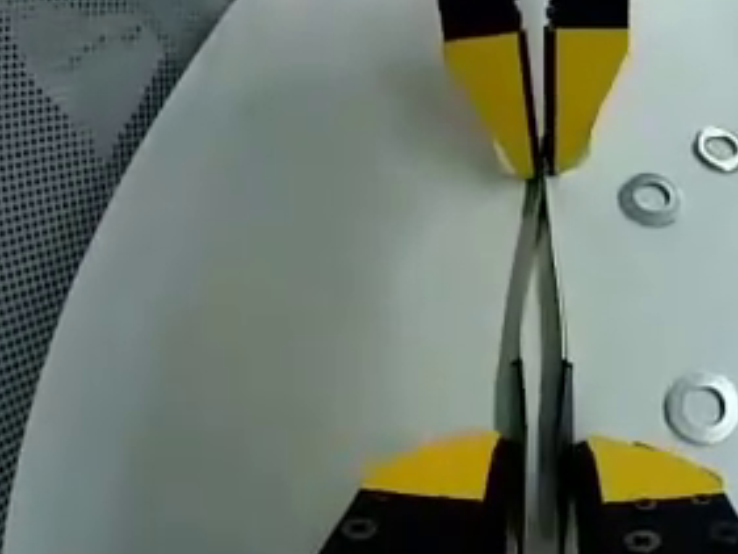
Distance of the point at column 355, row 303 from the lens, in cm? Digits only.
Answer: 15.6
I need to know: is the point at column 143, row 248 over 10cm from the camera? Answer yes or no.
Answer: yes
depth of the point at column 253, row 169
(Unit: cm) Digits only.
Answer: 19.0
